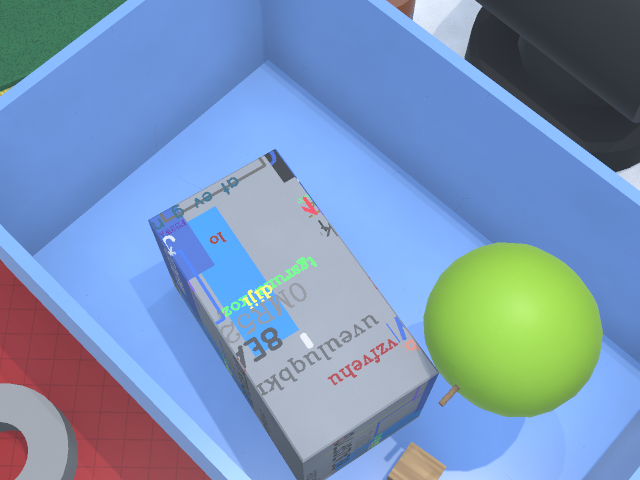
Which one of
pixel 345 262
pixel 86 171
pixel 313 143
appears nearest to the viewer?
pixel 345 262

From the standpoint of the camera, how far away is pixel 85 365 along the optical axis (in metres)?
0.458

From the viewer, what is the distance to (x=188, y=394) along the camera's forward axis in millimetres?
449

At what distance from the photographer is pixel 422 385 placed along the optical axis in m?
0.371

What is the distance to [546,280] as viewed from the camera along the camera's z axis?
336mm

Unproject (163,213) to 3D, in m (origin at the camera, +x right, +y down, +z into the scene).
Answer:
(-0.071, -0.012, 0.399)

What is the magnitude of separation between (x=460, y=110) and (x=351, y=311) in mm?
111

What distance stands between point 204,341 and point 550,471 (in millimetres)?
186

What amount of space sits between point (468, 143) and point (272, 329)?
0.448 feet

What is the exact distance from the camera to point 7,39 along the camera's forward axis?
0.513 m

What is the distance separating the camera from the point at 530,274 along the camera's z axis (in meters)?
0.337

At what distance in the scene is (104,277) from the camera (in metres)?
0.475

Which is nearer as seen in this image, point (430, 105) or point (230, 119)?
point (430, 105)

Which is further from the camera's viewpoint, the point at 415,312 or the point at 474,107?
the point at 415,312

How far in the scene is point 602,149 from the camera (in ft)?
1.561

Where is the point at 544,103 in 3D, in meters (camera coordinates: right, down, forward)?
(0.124, -0.075, 0.485)

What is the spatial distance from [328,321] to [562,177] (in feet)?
0.400
